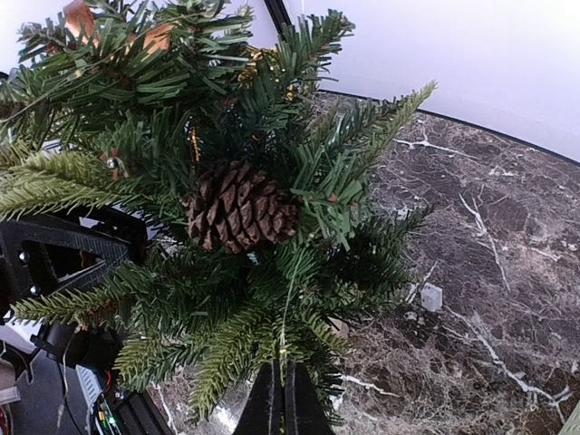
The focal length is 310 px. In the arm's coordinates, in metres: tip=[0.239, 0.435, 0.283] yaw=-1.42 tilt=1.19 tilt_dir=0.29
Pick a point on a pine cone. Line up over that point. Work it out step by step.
Pine cone: at (238, 208)
Where the gripper would land: (364, 419)
Gap right in the image ~ -0.008 m
Gap up in the image ~ 0.054 m
Image right, in the arm's axes = (cos(yaw), sin(yaw)) = (cos(-1.42), sin(-1.42)) = (0.150, -0.989)
Image up, in the arm's axes = (-sin(yaw), cos(yaw)) = (0.989, 0.150)
Move = gap right * image right + gap up * image up = -0.008 * (0.150, -0.989) + 0.054 * (0.989, 0.150) = (0.052, 0.016) m
Goal = tip + move = (0.239, 0.435) + (0.052, 0.016) = (0.291, 0.451) m
Length of the move = sqrt(0.052**2 + 0.016**2) = 0.054 m
Lined up already (within 0.02 m)? 0.054 >= 0.02, so no
